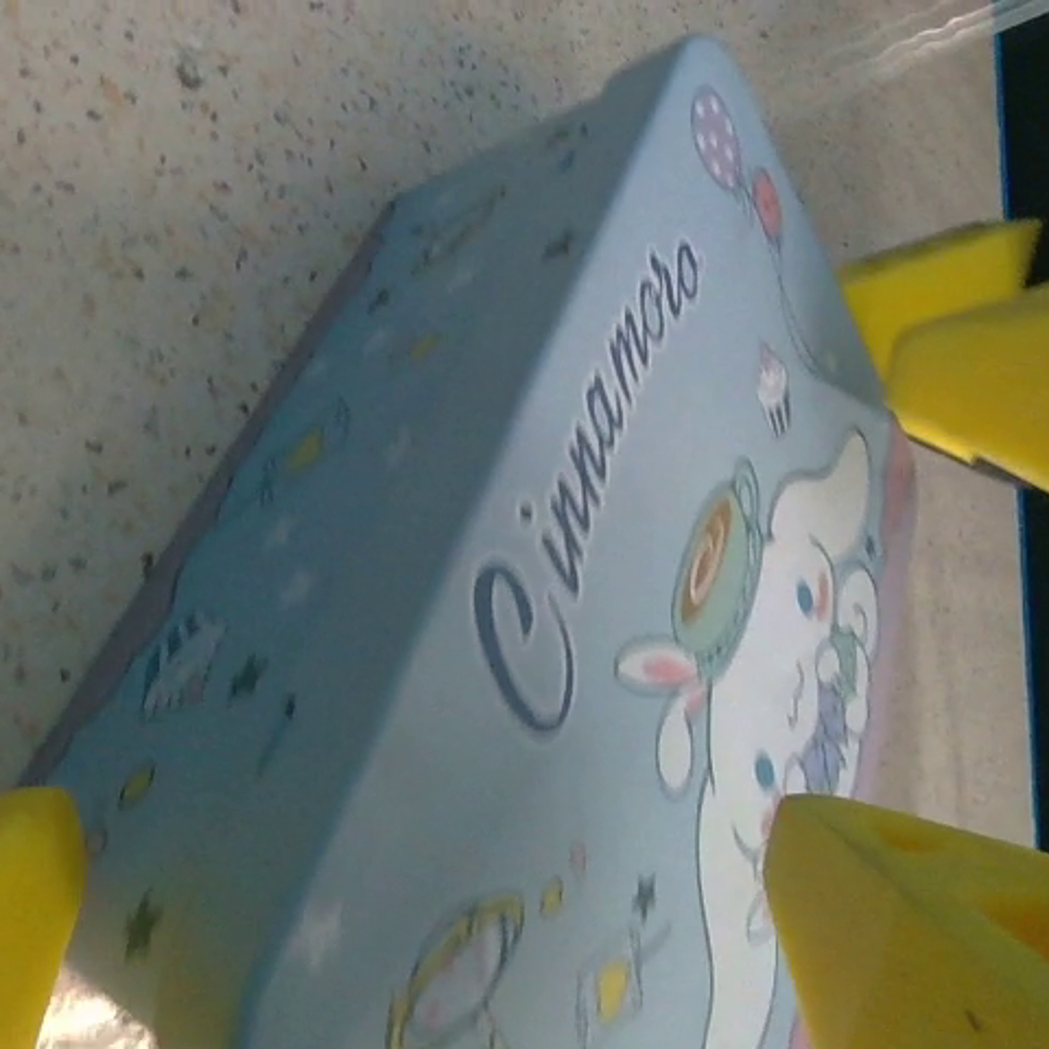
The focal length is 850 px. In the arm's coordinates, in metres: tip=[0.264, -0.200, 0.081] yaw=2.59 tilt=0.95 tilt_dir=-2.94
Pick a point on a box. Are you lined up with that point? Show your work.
Box: pixel (442, 731)
Where the gripper would land if it went straight down: (422, 835)
Gap right in the picture ≈ -0.003 m
Gap up in the picture ≈ 0.012 m
Picture right, in the arm's axes = (cos(yaw), sin(yaw)) = (cos(2.59), sin(2.59)) = (-0.852, 0.524)
Picture up, in the arm's axes = (-sin(yaw), cos(yaw)) = (-0.524, -0.852)
Move = gap right · picture right + gap up · picture up = -0.003 · (-0.852, 0.524) + 0.012 · (-0.524, -0.852) = (-0.004, -0.012) m
Target = tip + move = (0.264, -0.200) + (-0.004, -0.012) = (0.260, -0.212) m
Distance to move = √((-0.004)² + (-0.012)²) = 0.013 m
Lined up (within 0.02 m)? 0.013 < 0.02, so yes
